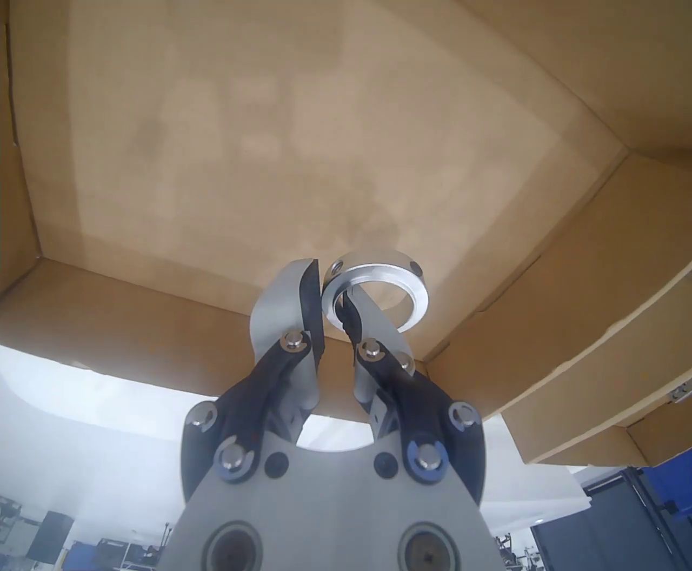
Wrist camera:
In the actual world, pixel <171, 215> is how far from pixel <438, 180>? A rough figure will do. Roughly 148 millimetres.
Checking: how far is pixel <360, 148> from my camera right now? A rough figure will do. 127 millimetres.
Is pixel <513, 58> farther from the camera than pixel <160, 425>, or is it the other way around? Pixel <160, 425> is the farther one.
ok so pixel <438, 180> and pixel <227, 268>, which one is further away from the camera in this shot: Pixel <227, 268>, I'd say.
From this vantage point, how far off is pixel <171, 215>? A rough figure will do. Estimated at 141 millimetres.
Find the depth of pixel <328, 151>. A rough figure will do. Around 127 millimetres.
